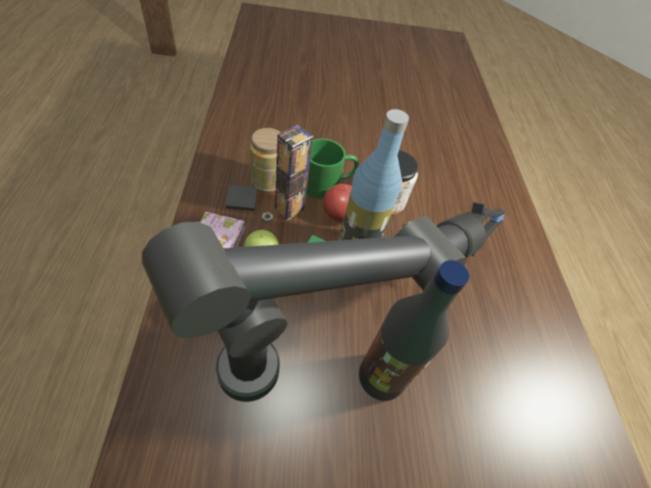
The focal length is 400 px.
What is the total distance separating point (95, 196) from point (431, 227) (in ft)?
4.89

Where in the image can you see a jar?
[264, 158]

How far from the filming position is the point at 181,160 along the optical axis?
69.13 inches

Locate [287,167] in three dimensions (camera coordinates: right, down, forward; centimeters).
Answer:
(-6.6, -13.3, 69.5)

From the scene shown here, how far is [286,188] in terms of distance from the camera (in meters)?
0.73

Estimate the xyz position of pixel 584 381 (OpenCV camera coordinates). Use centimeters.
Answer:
(43.0, 22.9, 66.9)

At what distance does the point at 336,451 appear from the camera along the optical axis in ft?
1.84

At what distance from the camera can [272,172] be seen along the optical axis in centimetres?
79.1

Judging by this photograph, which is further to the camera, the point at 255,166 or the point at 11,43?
the point at 11,43

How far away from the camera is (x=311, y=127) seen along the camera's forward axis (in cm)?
98.5

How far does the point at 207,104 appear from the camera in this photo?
201.4cm

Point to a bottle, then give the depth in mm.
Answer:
(412, 334), 453 mm

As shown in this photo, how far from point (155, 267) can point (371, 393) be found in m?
0.40

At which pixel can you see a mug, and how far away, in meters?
(327, 173), 0.787 meters

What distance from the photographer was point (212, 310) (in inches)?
13.27

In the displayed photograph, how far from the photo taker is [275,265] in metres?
0.38

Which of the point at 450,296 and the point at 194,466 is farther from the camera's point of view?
the point at 194,466

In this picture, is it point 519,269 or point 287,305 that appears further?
point 519,269

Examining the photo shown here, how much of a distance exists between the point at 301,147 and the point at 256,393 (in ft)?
1.28

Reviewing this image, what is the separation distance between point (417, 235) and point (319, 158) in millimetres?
404
